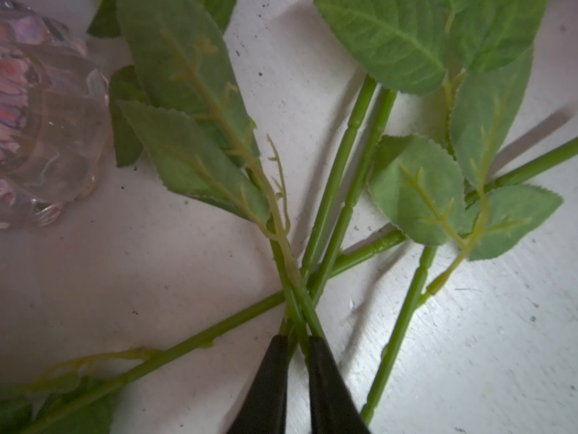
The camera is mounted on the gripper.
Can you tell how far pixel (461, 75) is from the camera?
9.3 centimetres.

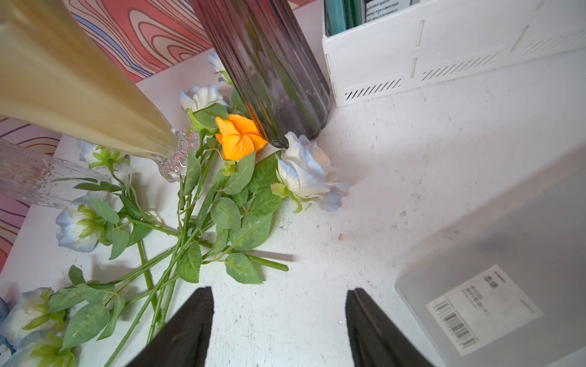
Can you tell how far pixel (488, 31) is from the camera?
18.2 centimetres.

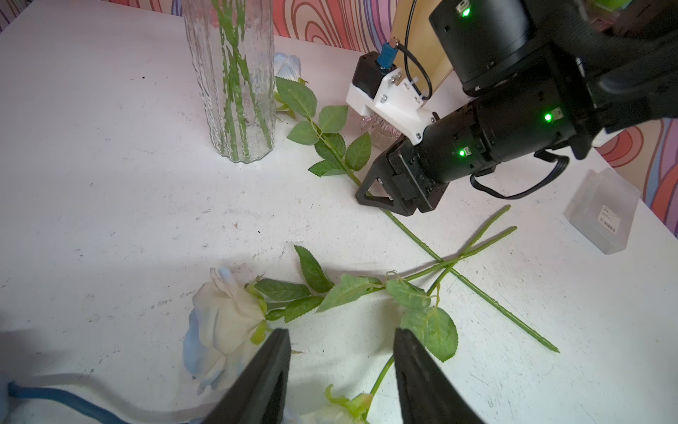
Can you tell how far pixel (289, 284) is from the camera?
22.9 centimetres.

